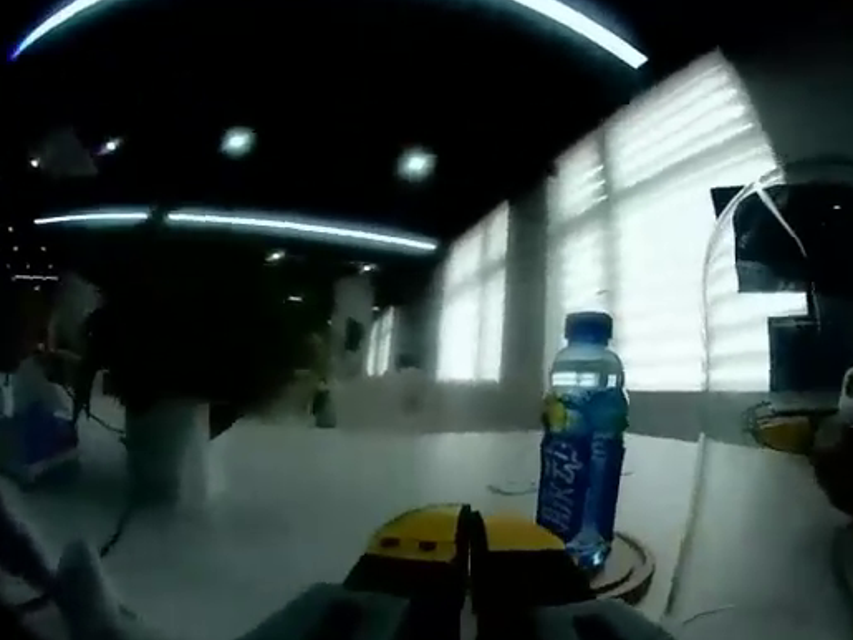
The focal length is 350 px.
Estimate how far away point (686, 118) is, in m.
1.420
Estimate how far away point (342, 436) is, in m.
0.882
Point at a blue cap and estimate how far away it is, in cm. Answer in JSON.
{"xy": [587, 327], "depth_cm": 26.9}
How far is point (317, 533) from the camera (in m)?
0.296
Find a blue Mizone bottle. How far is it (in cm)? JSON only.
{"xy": [587, 403], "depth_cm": 24.7}
